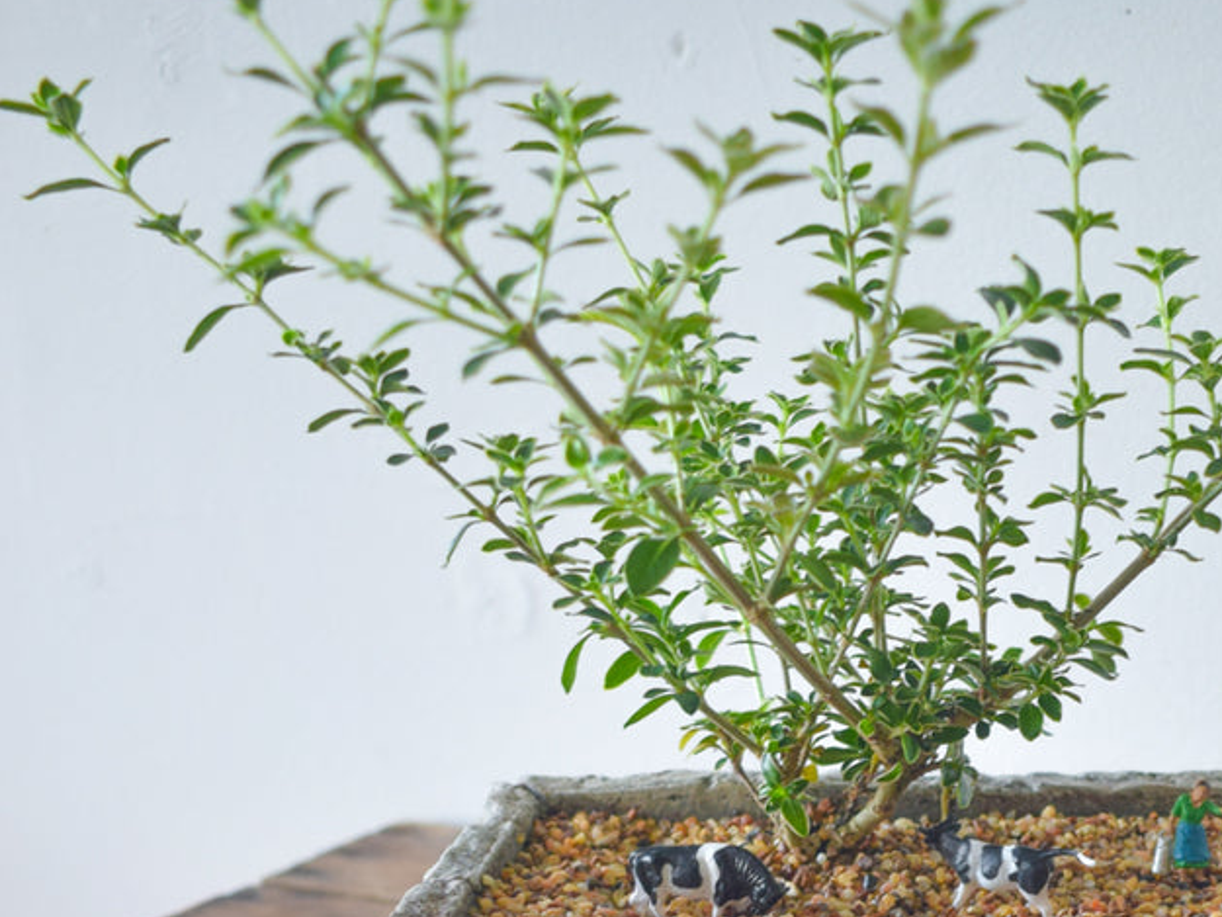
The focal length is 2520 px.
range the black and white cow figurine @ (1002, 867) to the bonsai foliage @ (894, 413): 8.2 cm
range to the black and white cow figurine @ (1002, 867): 43.6 cm
